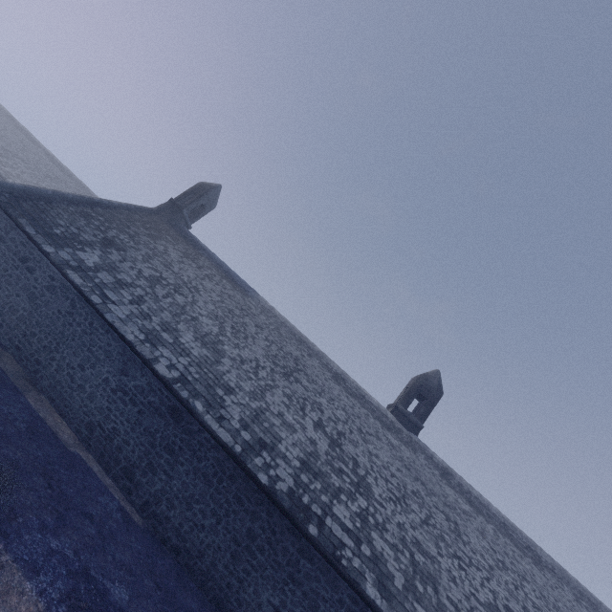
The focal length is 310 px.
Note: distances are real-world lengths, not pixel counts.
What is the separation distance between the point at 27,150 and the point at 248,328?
45871 mm

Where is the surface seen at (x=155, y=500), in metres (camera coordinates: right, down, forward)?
(-4.38, 5.65, 8.89)

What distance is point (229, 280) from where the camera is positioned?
18203 mm

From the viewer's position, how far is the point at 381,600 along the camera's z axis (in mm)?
8438

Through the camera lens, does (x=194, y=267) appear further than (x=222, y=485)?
Yes

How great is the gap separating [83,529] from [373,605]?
7.54 metres

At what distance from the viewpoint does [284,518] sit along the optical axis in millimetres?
9008

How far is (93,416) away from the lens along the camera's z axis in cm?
962

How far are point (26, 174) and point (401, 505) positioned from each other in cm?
4769

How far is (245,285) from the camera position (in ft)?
61.8

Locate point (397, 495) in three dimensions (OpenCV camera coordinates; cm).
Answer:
(364, 756, 1220)

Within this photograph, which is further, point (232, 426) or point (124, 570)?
point (232, 426)

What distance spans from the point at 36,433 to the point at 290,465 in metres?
7.13

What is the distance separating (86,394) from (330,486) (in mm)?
8596

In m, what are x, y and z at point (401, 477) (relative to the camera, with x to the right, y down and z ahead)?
(4.13, 7.45, 13.28)

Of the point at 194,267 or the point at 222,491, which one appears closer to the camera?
the point at 222,491

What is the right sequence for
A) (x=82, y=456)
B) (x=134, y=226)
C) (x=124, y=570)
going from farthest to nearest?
1. (x=134, y=226)
2. (x=82, y=456)
3. (x=124, y=570)

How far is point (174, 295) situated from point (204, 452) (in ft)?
23.8

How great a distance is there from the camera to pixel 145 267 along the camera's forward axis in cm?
1430

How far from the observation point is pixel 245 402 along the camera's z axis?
37.0 ft

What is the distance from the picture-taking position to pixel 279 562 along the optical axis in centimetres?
858

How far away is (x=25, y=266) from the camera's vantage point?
11383 millimetres

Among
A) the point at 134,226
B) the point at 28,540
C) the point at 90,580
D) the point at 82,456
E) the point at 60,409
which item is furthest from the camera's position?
the point at 134,226
